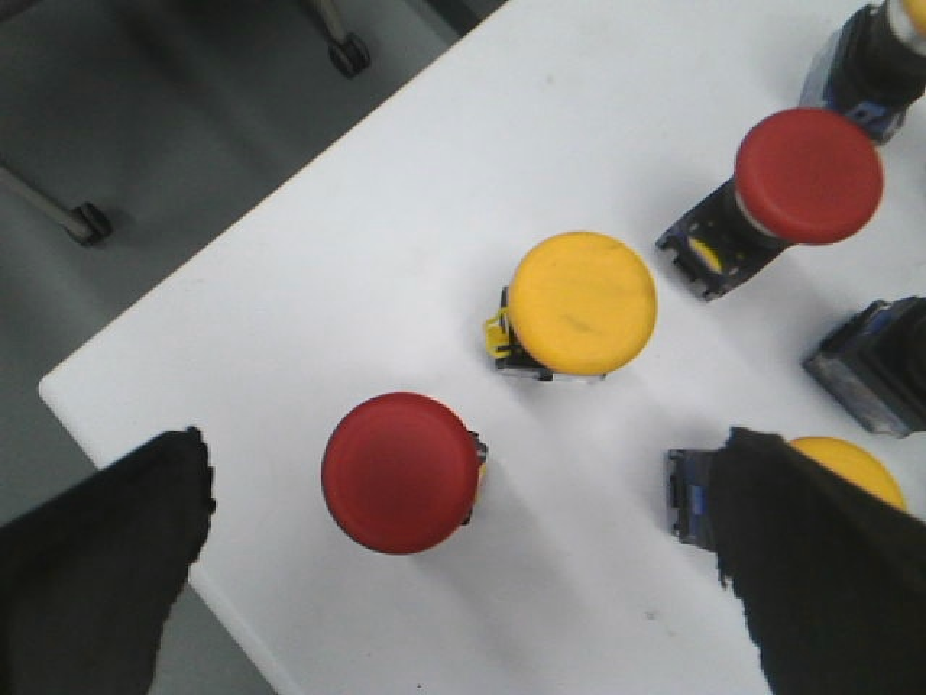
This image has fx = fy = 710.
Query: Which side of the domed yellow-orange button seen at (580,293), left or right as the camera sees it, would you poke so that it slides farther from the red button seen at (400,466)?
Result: Left
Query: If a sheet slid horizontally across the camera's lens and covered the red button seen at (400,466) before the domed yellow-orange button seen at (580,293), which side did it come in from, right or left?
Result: Left
